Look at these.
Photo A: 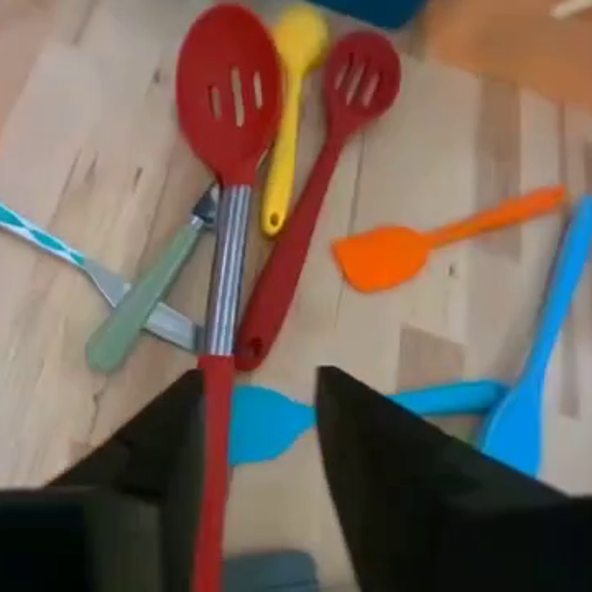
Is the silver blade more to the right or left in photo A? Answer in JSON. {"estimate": "left"}
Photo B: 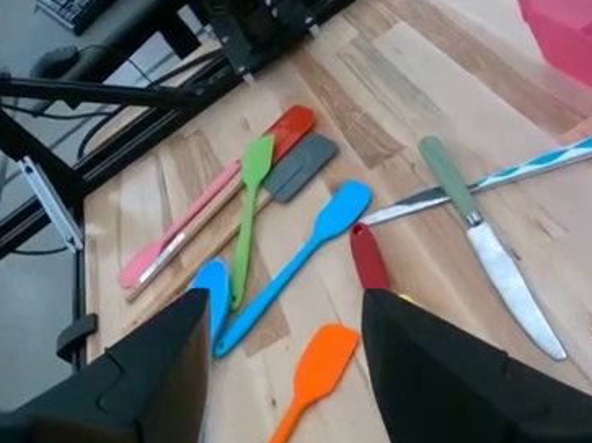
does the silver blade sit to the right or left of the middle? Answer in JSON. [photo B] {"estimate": "right"}
